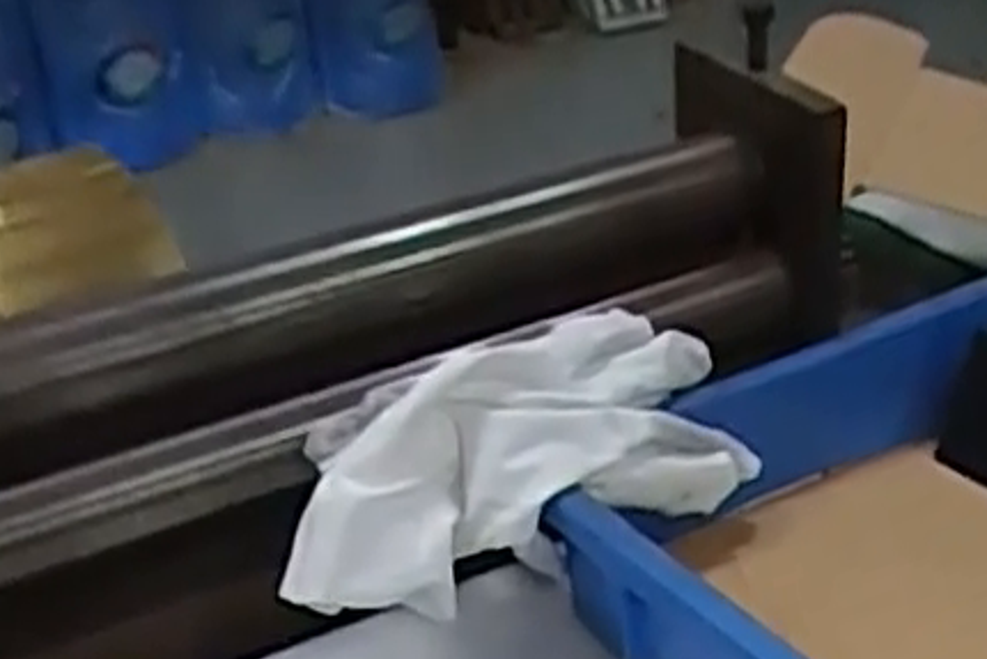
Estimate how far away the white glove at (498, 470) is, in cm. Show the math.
Edge pixels: (289, 555), (707, 376)
Physical size ≈ 15.3 cm
Apparent size = √((707 − 289)² + (555 − 376)²) = 455 px
Focal length ≈ 1440 px
Depth = focal length × physical size / apparent size = 1440 × 15.3 / 455 = 48.4 cm
